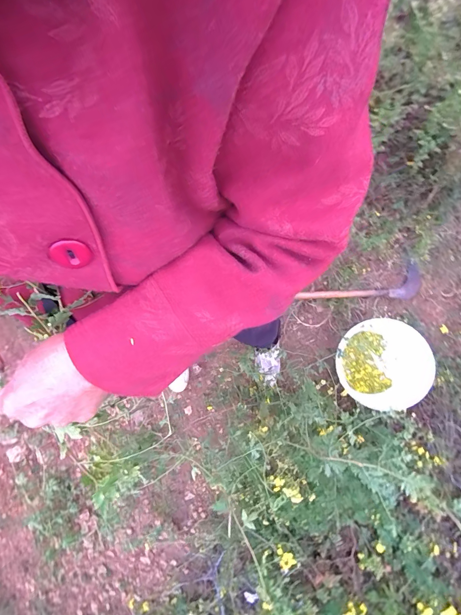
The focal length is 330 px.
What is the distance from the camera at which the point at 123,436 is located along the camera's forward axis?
1269 mm

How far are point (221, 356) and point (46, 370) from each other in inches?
40.93

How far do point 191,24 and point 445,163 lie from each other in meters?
1.29

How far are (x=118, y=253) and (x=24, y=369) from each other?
13.5 cm

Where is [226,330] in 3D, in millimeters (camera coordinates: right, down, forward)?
(-3, 19, 264)

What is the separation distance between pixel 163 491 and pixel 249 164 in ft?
4.57

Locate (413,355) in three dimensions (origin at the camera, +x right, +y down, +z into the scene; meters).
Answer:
(0.610, 0.162, 1.087)

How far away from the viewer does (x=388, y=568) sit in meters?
0.83

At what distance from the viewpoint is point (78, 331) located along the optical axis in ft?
0.84

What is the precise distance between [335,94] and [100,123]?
118 mm

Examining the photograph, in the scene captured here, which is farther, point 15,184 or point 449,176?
point 449,176

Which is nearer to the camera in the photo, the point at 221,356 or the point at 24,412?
the point at 24,412

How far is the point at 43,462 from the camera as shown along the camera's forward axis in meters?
1.31

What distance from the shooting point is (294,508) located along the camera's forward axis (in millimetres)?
855

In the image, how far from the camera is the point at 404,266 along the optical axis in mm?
1250

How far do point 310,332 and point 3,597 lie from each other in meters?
1.69

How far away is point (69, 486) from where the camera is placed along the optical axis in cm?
132.0

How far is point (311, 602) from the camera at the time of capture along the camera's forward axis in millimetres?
843

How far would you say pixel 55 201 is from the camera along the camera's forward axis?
0.18 meters

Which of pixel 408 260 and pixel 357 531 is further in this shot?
pixel 408 260

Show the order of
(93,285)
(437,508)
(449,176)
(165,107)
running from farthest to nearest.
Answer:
(449,176)
(437,508)
(93,285)
(165,107)

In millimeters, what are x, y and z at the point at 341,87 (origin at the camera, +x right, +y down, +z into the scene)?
(56, -112, 166)

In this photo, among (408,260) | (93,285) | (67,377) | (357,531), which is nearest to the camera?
(93,285)
